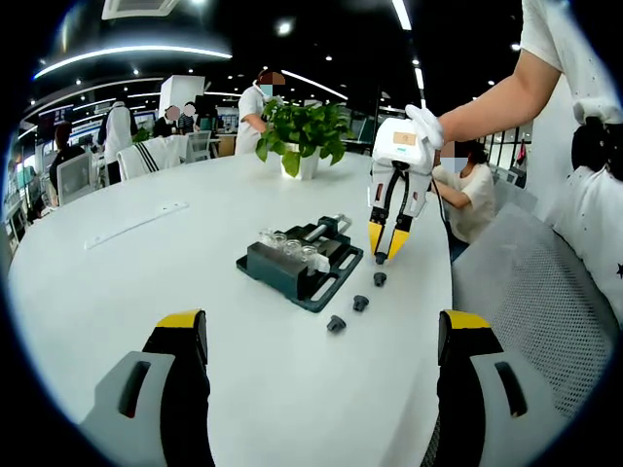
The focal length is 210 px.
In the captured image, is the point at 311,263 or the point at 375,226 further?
the point at 375,226

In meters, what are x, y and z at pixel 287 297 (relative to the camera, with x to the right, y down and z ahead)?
(-0.036, 0.082, 0.230)

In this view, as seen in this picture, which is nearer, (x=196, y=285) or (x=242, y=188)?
(x=196, y=285)

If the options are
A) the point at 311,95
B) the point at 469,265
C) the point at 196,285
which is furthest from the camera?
the point at 311,95

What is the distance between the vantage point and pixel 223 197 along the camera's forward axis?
50.8 cm

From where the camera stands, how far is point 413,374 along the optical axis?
14.7 centimetres

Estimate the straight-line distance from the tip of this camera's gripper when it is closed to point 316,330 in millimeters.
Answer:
94

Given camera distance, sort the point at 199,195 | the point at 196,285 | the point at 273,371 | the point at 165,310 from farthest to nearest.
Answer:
the point at 199,195
the point at 196,285
the point at 165,310
the point at 273,371

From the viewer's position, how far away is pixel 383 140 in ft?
0.688

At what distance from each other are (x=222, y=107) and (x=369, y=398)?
20.347 ft

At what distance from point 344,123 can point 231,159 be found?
2.436 feet

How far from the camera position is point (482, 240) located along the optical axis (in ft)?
0.896

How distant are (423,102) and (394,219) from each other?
5.305 m

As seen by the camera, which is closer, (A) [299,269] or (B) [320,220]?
(A) [299,269]

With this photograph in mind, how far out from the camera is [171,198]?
468mm

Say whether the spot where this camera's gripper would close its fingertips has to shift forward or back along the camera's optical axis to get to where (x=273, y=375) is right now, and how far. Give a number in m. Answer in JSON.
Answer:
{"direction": "forward", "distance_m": 0.027}

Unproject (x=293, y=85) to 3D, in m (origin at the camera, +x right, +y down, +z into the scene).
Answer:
(-0.678, -3.897, 4.637)

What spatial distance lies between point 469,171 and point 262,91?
1.494 m

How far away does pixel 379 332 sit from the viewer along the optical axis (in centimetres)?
19.7

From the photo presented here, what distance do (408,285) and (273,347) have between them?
206 mm

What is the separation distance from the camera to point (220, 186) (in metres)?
0.597

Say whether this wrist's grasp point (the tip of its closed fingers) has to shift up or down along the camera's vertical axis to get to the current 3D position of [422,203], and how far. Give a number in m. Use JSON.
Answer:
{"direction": "up", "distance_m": 0.090}

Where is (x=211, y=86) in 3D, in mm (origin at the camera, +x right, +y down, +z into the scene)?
(-2916, -3867, 4081)

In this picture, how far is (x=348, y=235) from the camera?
393mm

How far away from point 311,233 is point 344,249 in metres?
0.057

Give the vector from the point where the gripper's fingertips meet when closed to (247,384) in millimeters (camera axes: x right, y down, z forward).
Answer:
(-63, 75, 13)

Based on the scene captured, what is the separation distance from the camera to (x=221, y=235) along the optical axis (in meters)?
0.339
